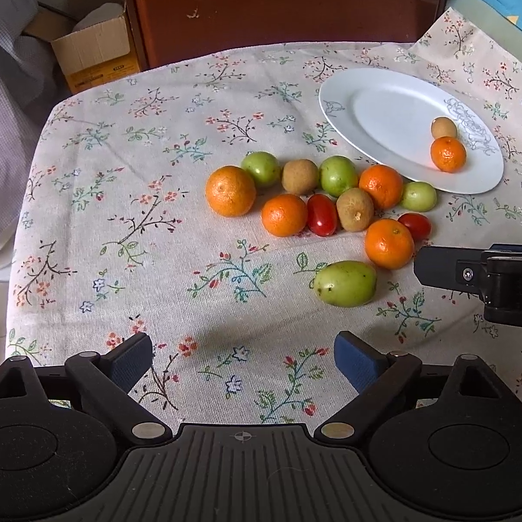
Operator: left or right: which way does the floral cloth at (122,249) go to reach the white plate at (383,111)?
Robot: right
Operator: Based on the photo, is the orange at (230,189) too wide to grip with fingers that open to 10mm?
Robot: yes
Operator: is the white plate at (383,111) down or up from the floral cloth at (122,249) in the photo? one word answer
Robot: up
